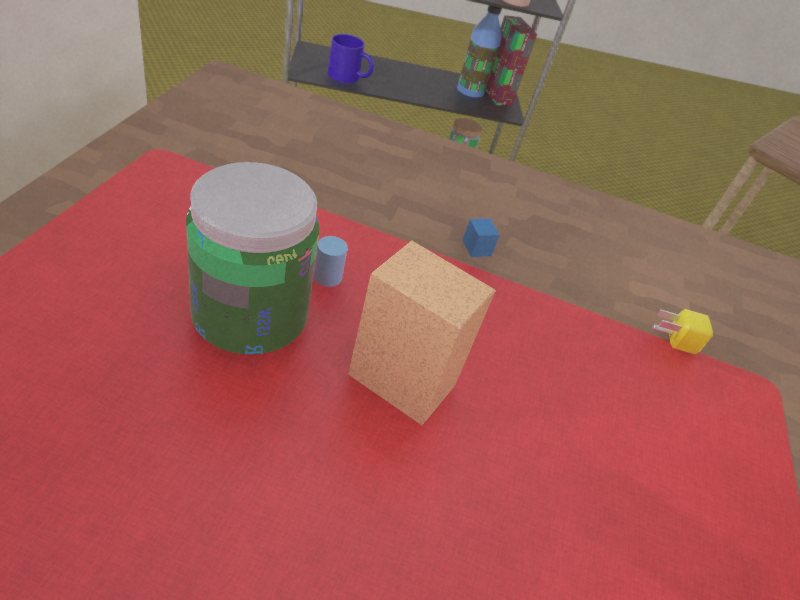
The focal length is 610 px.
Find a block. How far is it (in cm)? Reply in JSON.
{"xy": [480, 237], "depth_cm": 52.6}
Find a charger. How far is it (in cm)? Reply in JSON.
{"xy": [686, 330], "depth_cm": 49.0}
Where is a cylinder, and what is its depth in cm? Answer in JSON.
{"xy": [330, 261], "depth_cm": 46.0}
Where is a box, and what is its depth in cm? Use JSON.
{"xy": [417, 329], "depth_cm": 35.8}
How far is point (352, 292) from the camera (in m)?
0.48
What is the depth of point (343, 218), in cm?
54.3
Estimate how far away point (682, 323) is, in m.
0.50
